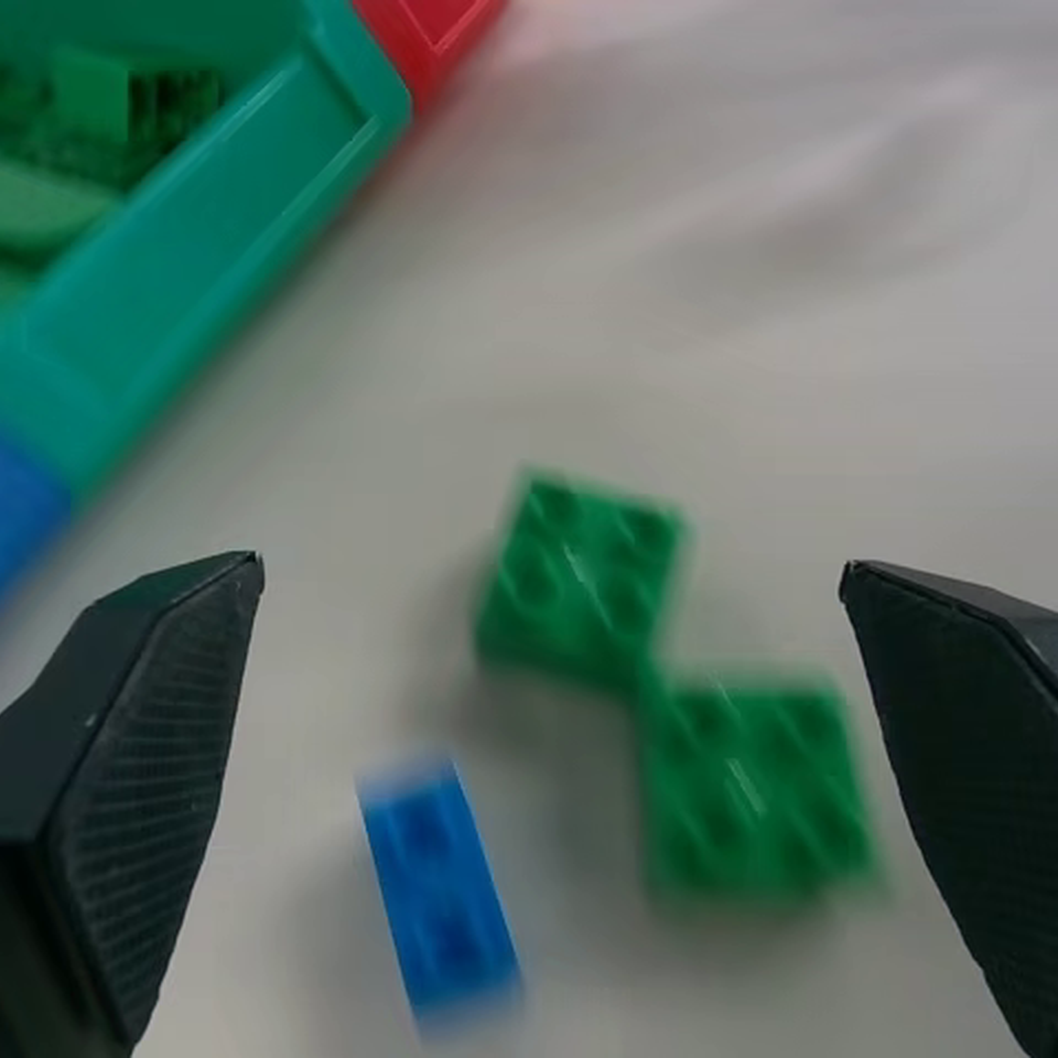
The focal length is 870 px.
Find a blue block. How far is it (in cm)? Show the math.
Location: (433, 889)
Edges: (403, 769), (472, 1011)
Size in pixels = sqrt((472 - 403)**2 + (1011 - 769)**2) = 252 px
True size ~ 3.6 cm
Depth = focal length * true size / size in pixels = 870 * 3.6 / 252 = 12.4 cm
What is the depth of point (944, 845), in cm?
8.1
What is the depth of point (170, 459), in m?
0.187
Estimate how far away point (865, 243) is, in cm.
21.2
